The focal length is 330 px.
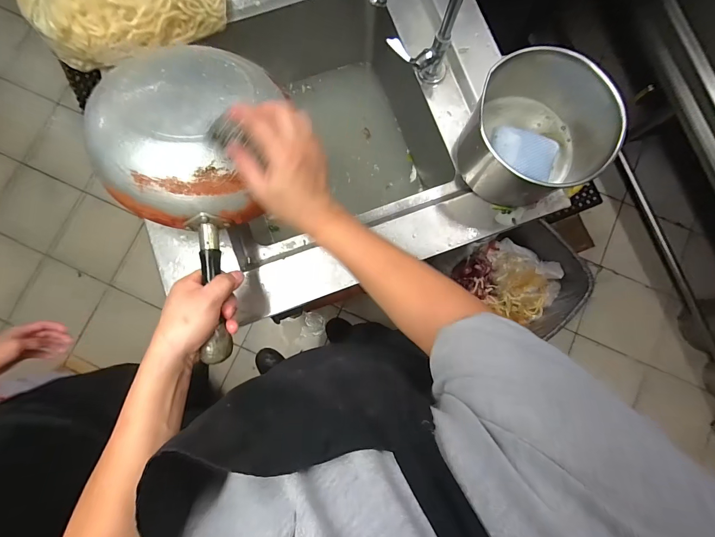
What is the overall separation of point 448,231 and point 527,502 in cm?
42.8

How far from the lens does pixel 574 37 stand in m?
1.38

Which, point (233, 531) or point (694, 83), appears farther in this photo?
point (694, 83)

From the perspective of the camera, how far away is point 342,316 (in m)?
1.33

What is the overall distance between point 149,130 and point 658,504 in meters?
0.51

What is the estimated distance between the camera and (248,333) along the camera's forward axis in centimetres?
131.6

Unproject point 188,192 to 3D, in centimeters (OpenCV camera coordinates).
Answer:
(-19.6, -8.8, 38.3)

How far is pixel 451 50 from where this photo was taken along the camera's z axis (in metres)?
0.58

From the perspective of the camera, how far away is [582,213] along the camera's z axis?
1.39 m

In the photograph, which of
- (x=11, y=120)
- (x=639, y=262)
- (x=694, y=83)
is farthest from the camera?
(x=11, y=120)

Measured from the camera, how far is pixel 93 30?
49.2 cm

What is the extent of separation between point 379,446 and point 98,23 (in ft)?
2.26

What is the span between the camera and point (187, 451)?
208 millimetres

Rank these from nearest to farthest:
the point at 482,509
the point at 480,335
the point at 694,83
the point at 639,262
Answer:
the point at 482,509 → the point at 480,335 → the point at 694,83 → the point at 639,262

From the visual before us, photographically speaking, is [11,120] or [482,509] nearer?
[482,509]

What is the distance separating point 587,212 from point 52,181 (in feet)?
7.76

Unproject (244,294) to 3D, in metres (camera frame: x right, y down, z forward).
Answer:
(-0.173, 0.040, 0.507)

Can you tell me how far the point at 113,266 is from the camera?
1.38m

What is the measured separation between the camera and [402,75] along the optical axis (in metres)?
0.70

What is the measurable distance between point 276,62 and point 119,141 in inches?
20.43

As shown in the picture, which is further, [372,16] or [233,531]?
[372,16]

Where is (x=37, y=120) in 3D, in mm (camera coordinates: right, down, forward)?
(-1500, -692, 1548)

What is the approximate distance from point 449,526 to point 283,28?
34.61 inches
